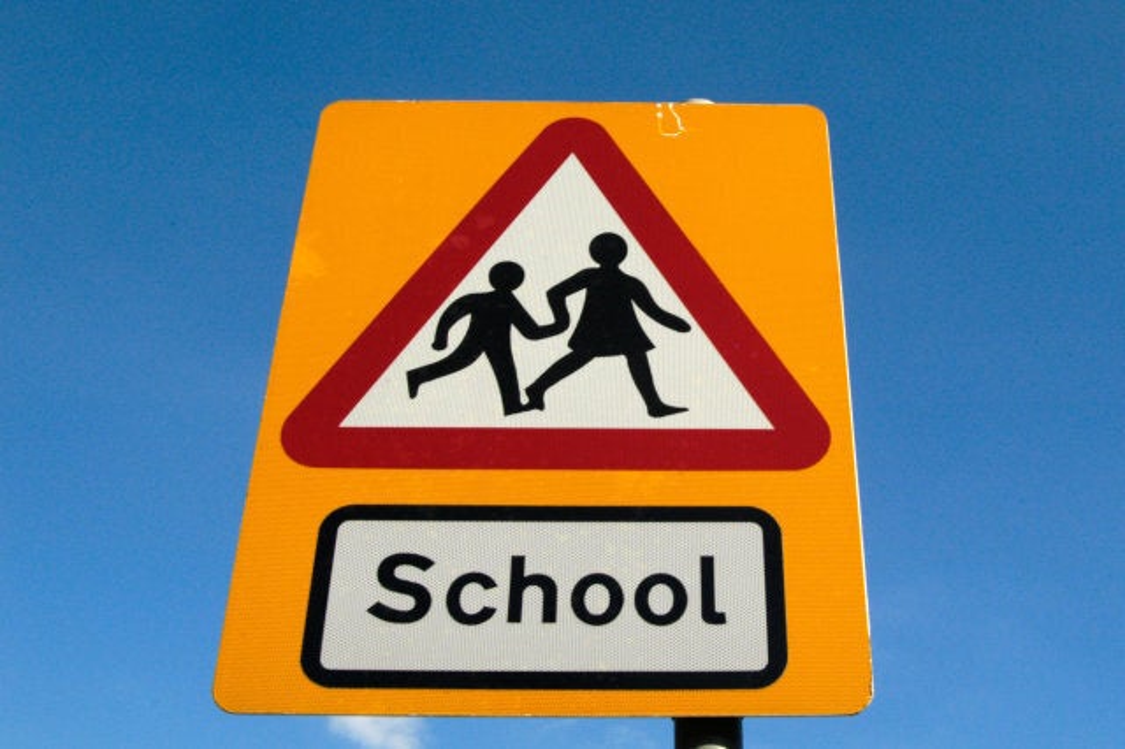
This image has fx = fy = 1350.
Input: How far does the camera sit from the school crossing sign at (x=554, y=424)? Reply in plain English.
Output: I'd say 1.7 meters.
Input: Report the point-to-point distance between the school crossing sign at (x=554, y=424) and the black border of panel at (x=540, y=677). Reply in plain English.
Output: Close to 0.3 meters.
Input: Estimate how far from the lens the black border of panel at (x=540, y=677) is. Reply in plain English.
Output: Depth: 1.5 meters.
Input: need distance the spot at (x=637, y=155) to the red triangle border at (x=561, y=445)
Reply in plain English.
Output: Around 0.5 meters, point to point.
Input: The red triangle border at (x=561, y=445) or the spot at (x=637, y=155), which one's closer? Reply in plain English.
Output: That's the red triangle border at (x=561, y=445).
Input: Please tell me the depth of the spot at (x=591, y=542) as seen from the camera. Reply in plain English.
Output: Maybe 1.6 meters.
Input: Let me know the depth of the spot at (x=709, y=329). Reply in plain English.
Output: About 1.8 meters from the camera.
